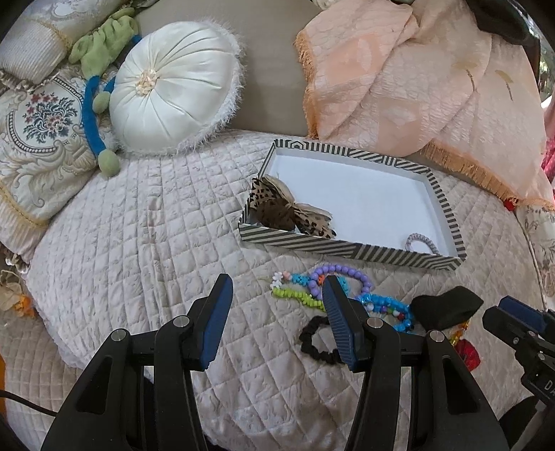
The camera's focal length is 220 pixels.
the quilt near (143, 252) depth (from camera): 273 mm
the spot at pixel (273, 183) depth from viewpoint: 309 mm
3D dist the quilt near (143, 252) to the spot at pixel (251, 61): 492 mm
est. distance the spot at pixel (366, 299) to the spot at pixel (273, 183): 196 mm
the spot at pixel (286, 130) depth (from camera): 542 mm
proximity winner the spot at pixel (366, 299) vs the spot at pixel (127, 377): The spot at pixel (127, 377)
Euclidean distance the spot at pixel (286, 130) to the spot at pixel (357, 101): 208 mm
